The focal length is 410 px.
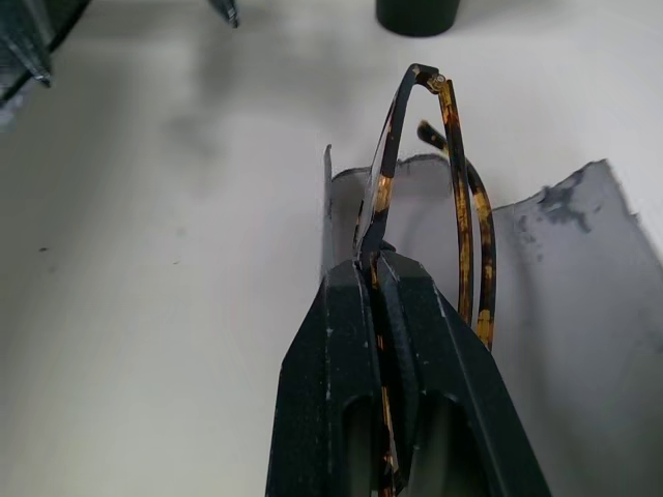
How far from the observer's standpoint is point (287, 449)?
0.05 m

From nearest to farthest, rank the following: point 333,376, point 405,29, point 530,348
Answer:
point 333,376 < point 530,348 < point 405,29

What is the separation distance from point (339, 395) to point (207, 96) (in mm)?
243

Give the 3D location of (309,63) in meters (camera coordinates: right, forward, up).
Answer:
(-0.012, 0.273, 0.124)

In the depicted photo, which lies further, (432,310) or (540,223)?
(540,223)

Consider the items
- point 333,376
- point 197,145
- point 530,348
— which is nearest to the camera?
point 333,376

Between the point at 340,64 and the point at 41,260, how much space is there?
8.23 inches

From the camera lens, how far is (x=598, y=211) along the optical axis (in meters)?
0.17

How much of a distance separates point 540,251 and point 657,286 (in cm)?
4.1

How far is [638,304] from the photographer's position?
0.451 feet

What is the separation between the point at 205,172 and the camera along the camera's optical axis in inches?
8.58

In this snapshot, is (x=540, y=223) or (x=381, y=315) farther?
(x=540, y=223)

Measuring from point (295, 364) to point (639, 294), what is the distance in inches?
5.27

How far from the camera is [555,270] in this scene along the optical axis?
0.16m

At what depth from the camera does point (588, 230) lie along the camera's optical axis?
0.17m

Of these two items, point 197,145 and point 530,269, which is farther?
point 197,145

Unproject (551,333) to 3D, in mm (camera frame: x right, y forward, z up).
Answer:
(87, 157, -33)

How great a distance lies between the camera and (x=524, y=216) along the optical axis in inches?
7.15

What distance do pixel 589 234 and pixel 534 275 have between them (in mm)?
27

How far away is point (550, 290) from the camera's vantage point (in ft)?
0.53

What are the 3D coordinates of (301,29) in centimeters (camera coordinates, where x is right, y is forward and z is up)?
(-1.8, 29.9, 16.2)

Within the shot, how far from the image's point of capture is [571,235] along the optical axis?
0.17 meters

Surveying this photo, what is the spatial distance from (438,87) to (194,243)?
12.7 centimetres
